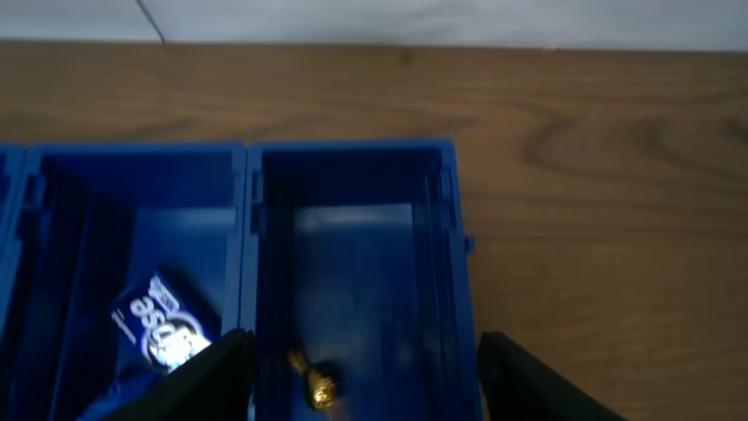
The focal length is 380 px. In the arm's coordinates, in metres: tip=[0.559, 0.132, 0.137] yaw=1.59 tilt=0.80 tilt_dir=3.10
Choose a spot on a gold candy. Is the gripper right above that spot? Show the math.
Gold candy: at (313, 377)
Where the gripper would land: (359, 331)
Error right in the picture ~ -0.024 m
Error up in the picture ~ -0.025 m
Picture right, in the arm's axes = (cos(yaw), sin(yaw)) = (cos(1.59), sin(1.59)) = (-0.019, 1.000)
Picture up, in the arm's axes = (-sin(yaw), cos(yaw)) = (-1.000, -0.019)
Move = error right * picture right + error up * picture up = -0.024 * (-0.019, 1.000) + (-0.025) * (-1.000, -0.019) = (0.025, -0.024) m
New position = tip + move = (0.559, 0.132) + (0.025, -0.024) = (0.584, 0.108) m
Distance to move = sqrt(0.025**2 + (-0.024)**2) = 0.035 m
Lined up (within 0.02 m)? 0.035 >= 0.02, so no
